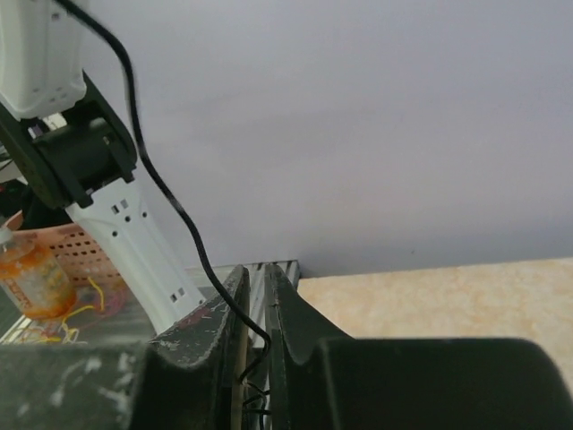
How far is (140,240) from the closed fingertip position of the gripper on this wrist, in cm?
26.3

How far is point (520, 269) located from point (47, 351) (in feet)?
2.247

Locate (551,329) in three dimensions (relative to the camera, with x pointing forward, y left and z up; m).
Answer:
(0.502, -0.336, -0.145)

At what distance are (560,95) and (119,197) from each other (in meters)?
0.566

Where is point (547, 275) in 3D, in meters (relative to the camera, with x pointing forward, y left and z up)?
(0.577, -0.380, -0.088)

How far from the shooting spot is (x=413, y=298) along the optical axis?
60.0 cm

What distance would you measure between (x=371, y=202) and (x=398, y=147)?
0.105 meters

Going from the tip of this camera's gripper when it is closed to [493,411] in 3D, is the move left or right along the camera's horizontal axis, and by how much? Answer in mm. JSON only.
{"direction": "right", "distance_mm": 27}

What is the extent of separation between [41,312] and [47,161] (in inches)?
21.32

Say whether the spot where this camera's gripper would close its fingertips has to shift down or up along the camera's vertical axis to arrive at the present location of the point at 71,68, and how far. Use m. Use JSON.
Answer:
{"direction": "up", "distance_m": 0.139}

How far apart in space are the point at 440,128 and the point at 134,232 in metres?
0.447

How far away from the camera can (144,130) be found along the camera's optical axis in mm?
652

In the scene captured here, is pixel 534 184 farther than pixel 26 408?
Yes

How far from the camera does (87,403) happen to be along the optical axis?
29 mm

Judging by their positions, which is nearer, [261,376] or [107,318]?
[261,376]

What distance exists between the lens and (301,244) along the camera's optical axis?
28.62 inches

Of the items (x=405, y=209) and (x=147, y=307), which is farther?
(x=405, y=209)

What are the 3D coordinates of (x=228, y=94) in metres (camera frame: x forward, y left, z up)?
(0.597, 0.090, 0.186)

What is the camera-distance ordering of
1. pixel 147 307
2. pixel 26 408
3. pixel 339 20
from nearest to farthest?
pixel 26 408, pixel 147 307, pixel 339 20

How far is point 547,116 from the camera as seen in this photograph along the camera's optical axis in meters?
0.543

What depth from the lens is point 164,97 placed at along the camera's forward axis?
2.014 ft

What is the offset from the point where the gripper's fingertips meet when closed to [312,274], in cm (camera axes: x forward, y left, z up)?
(61.1, -6.0, -9.5)

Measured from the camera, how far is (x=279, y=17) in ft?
1.734

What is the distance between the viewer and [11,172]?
2.138 ft

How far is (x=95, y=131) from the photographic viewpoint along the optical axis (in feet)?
1.140

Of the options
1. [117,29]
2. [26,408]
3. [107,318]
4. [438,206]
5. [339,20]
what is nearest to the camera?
[26,408]

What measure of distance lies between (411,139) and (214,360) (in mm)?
579
